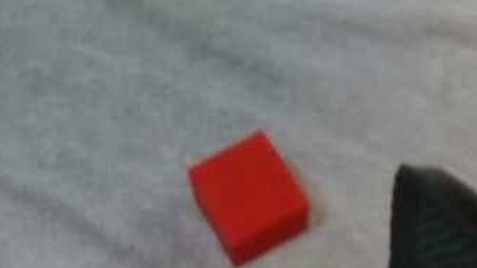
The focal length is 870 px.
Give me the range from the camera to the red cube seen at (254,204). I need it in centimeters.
Close to 36.4 centimeters.

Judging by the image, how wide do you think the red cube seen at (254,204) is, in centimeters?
It's about 4.0 centimeters across.

